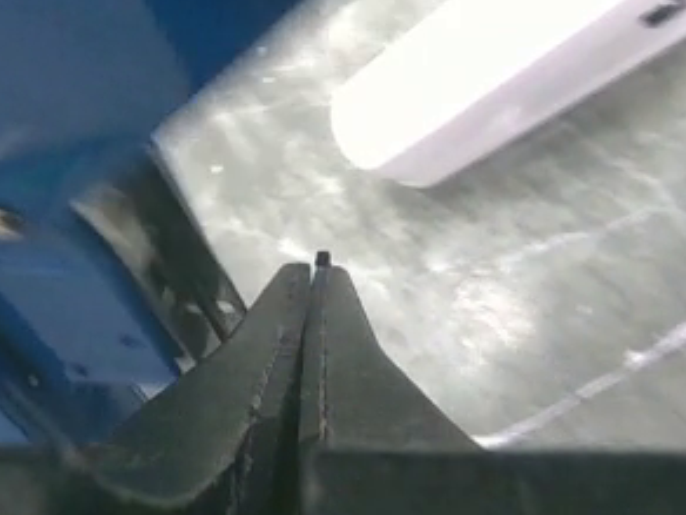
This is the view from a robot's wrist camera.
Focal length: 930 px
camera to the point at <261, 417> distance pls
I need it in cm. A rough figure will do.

9 cm

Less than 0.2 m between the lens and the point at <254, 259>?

no

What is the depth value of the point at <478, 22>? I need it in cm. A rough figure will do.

23 cm

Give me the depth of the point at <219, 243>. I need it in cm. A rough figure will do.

32 cm

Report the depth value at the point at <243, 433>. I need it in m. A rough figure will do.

0.08 m

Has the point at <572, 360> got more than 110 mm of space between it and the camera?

yes

